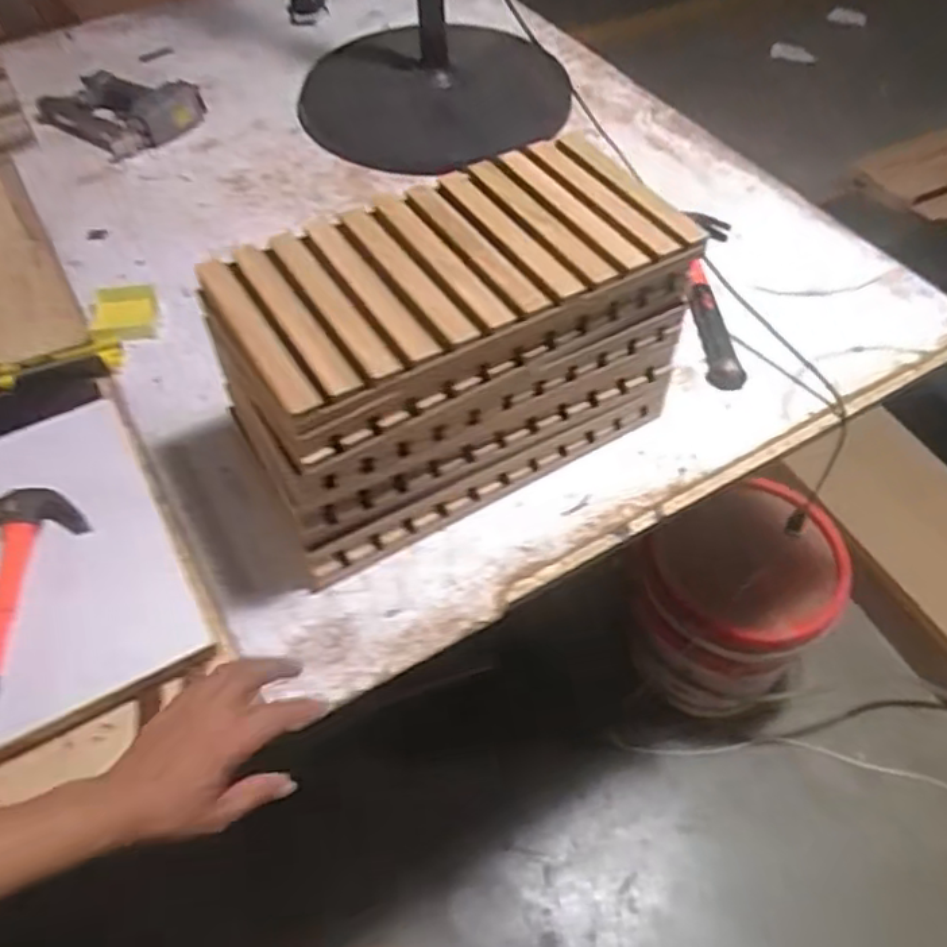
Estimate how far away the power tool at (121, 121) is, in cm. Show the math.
Edges: (36, 100), (202, 121)
Real span across the line of sight ≈ 21.4 cm
Apparent span = √((202 − 36)² + (121 − 100)²) = 167 px
Focal length ≈ 820 px
Distance = focal length × real span ÷ apparent span = 820 × 21.4 ÷ 167 = 105.1 cm
